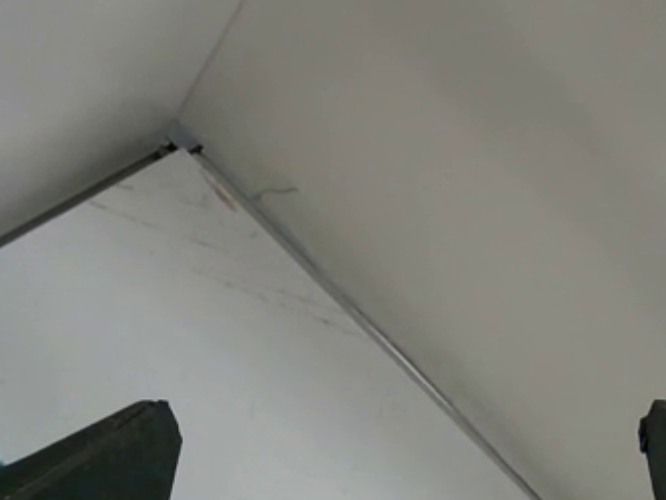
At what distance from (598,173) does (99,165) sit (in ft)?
1.397

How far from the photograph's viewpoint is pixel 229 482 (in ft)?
1.867

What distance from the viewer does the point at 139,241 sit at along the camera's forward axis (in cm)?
65.6

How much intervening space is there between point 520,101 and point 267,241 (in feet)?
0.869

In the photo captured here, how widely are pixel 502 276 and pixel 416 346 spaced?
0.126 metres

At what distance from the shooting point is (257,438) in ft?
1.989

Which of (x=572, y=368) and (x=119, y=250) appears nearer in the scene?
(x=119, y=250)

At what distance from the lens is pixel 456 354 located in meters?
0.754

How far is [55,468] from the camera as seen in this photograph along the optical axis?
110 millimetres

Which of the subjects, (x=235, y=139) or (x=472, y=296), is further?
(x=235, y=139)

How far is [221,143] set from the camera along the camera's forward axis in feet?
2.551

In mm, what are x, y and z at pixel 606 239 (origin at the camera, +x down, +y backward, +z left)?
(-9, -636, -228)

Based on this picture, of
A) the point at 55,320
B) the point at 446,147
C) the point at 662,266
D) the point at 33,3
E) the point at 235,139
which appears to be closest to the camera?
the point at 33,3

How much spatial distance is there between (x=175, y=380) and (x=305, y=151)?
0.823 feet

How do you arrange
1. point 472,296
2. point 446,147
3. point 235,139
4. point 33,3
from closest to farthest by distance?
point 33,3
point 446,147
point 472,296
point 235,139

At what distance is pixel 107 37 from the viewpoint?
556 millimetres

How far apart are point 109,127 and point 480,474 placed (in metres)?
0.450

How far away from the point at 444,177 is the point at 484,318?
0.455 feet

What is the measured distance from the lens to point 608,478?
0.732 meters

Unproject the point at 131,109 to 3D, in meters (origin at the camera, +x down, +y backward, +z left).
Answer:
(-0.113, -0.685, 0.162)

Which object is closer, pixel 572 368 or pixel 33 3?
pixel 33 3

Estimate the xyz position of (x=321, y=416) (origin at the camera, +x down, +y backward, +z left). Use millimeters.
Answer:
(140, -658, 8)

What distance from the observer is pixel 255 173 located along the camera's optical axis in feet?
2.538
